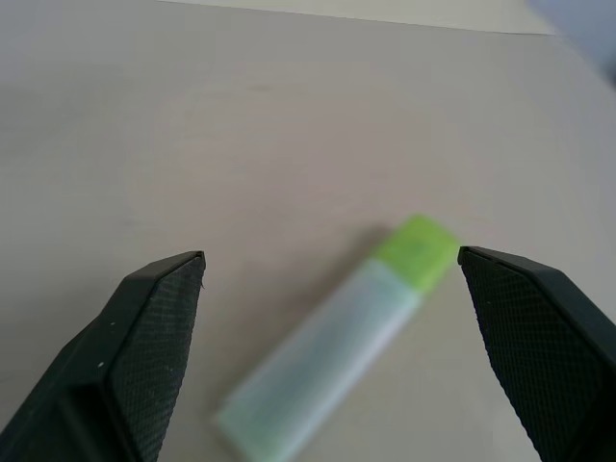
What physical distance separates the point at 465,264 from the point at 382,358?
2.25 inches

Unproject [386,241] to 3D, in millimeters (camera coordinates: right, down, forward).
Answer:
(38, 5, 170)

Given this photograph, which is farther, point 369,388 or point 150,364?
point 369,388

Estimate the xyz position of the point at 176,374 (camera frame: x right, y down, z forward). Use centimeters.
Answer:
(-2.6, 3.1, 7.9)

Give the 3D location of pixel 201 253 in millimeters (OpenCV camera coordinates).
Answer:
(-28, 6, 104)

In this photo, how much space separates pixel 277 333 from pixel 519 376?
8.3 centimetres

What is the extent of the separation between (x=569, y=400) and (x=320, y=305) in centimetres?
9.5

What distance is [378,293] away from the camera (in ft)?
0.484

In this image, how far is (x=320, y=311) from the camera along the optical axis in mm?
144

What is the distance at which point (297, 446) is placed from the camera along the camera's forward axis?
11.5 cm

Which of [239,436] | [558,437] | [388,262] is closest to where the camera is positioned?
[558,437]

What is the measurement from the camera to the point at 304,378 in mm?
125

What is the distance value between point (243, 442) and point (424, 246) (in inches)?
4.08

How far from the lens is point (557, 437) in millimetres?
64

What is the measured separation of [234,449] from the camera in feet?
0.364

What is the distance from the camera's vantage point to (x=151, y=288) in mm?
72

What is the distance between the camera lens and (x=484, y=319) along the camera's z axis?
0.090 m

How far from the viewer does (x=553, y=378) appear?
0.065 m

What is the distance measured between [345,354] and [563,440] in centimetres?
7.6

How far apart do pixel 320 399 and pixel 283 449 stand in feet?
0.062

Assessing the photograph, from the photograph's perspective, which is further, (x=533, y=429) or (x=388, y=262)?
(x=388, y=262)

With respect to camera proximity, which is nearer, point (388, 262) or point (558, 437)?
point (558, 437)

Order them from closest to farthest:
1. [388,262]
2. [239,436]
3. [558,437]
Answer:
[558,437], [239,436], [388,262]
